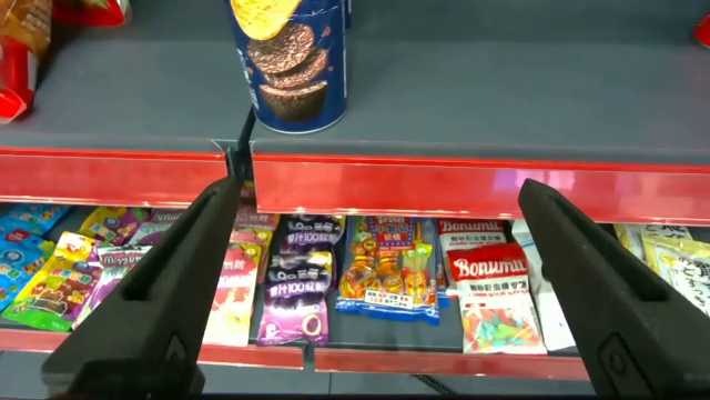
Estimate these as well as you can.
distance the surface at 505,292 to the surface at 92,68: 22.8 inches
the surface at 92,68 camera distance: 11.7 inches
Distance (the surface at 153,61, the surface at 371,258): 16.4 inches
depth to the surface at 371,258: 23.9 inches
